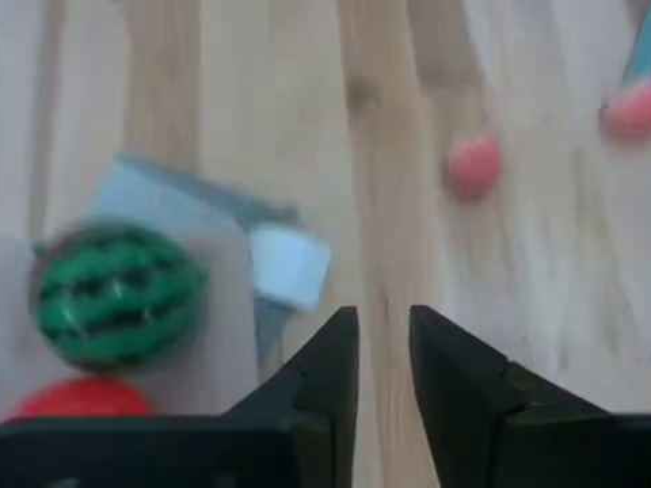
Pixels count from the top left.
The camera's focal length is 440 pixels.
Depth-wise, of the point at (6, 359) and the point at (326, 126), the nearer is the point at (6, 359).
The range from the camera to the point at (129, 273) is 0.158 m.
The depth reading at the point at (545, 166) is 0.237 m.
